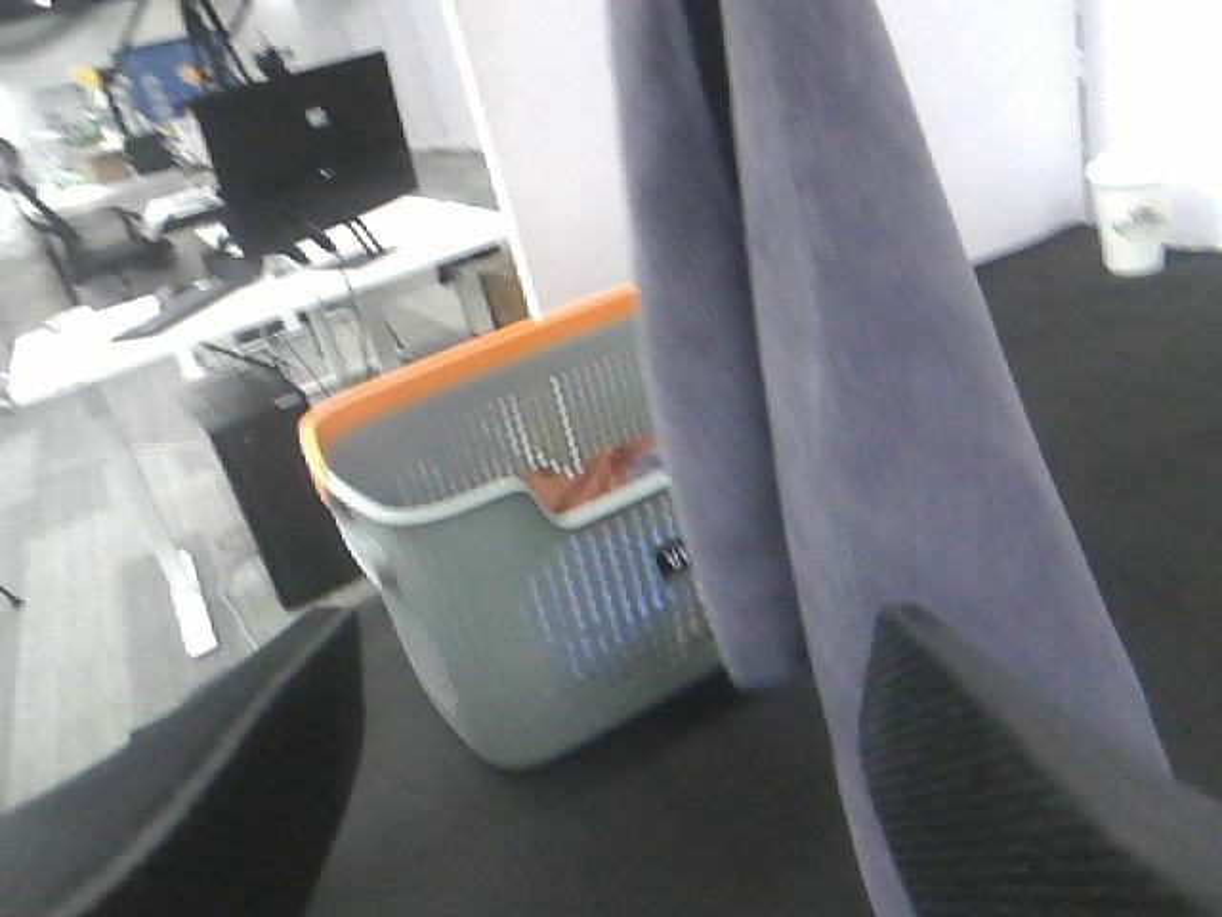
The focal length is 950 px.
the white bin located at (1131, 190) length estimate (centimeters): 14.3
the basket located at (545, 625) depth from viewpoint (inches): 22.5
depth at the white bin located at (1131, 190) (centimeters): 105.5
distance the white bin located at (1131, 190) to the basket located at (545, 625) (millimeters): 864
